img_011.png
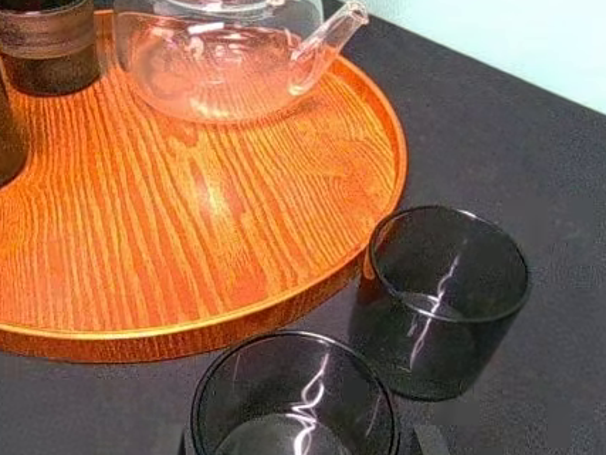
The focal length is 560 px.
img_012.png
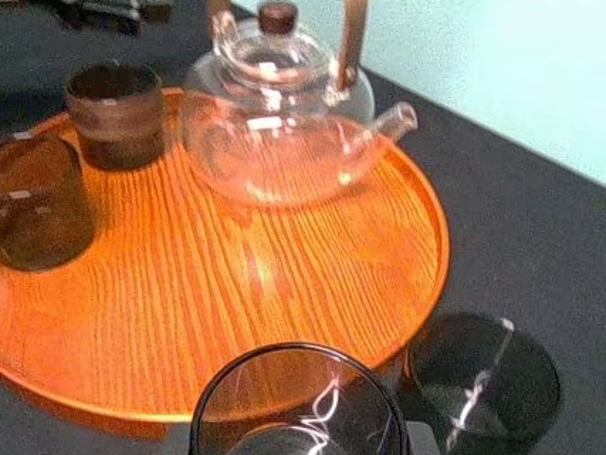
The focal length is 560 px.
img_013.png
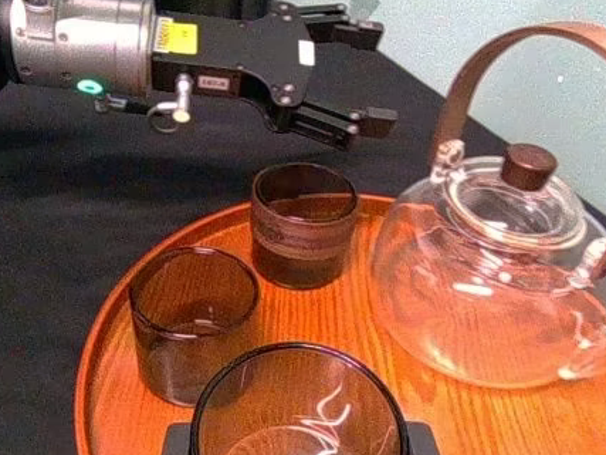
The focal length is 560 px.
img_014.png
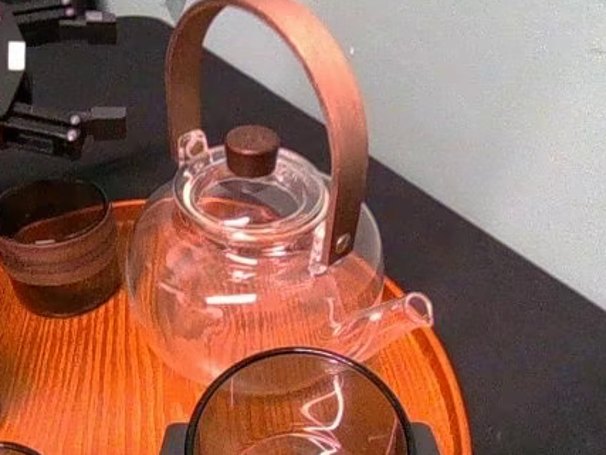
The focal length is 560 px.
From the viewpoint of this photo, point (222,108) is 57.8 cm away.
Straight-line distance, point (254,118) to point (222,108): 3.9 cm.
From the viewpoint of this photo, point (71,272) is 30.9 cm away.
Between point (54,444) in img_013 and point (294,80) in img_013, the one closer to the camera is point (54,444) in img_013.
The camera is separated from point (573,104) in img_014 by 36.0 cm.
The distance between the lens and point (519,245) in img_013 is 29.0 cm.
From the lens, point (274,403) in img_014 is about 19.8 cm away.
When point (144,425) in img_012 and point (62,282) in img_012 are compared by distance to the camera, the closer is point (144,425) in img_012.
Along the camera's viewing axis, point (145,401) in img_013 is 29.1 cm out.
